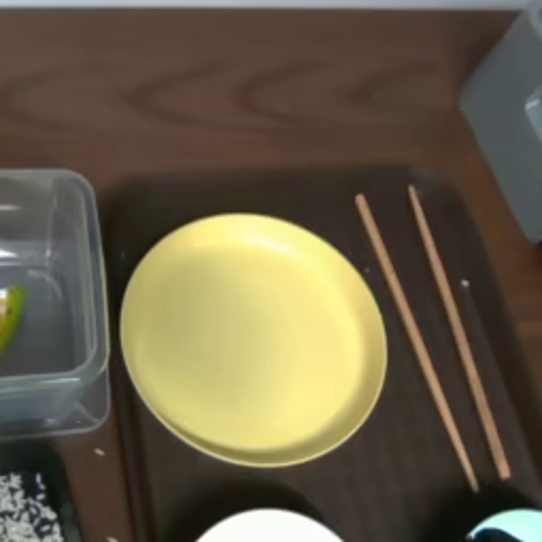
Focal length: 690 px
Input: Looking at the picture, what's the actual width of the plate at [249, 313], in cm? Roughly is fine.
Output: about 18 cm
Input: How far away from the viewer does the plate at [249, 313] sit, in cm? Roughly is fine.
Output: about 49 cm
